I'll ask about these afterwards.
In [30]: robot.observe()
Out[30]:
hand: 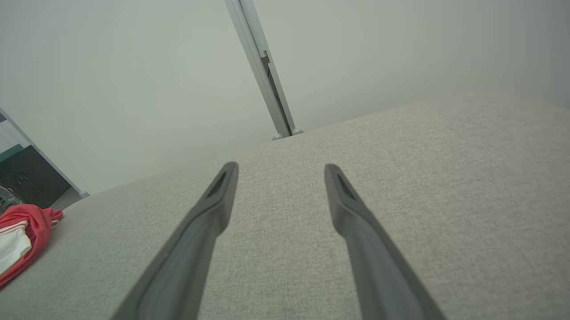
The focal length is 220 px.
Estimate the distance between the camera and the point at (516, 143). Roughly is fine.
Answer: Approx. 9 in
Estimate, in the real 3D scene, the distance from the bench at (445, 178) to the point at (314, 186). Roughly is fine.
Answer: Approx. 6 in
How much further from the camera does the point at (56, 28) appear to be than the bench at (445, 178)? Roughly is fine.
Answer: Approx. 15 in
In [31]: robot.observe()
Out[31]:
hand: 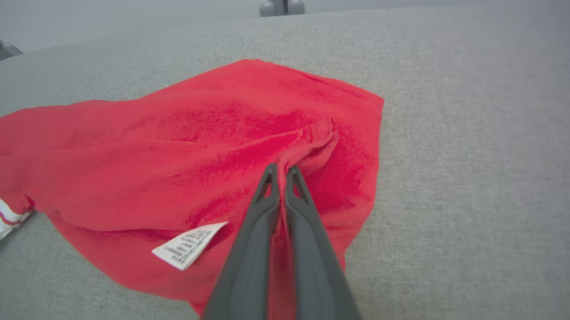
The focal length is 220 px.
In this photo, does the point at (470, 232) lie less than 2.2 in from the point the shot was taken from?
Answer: No
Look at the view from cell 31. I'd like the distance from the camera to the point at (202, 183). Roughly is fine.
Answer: Approx. 6 in
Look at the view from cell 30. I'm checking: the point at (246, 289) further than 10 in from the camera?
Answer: No
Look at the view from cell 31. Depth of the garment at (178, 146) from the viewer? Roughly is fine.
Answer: Approx. 6 in
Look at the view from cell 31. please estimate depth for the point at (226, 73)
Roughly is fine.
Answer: Approx. 8 in
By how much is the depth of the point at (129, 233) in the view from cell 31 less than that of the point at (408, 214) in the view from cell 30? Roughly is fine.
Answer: 2 in
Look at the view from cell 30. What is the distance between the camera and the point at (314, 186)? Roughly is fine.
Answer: Approx. 11 in
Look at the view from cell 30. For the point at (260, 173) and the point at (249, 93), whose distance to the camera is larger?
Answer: The point at (249, 93)
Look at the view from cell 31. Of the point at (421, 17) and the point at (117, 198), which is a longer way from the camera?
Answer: The point at (421, 17)
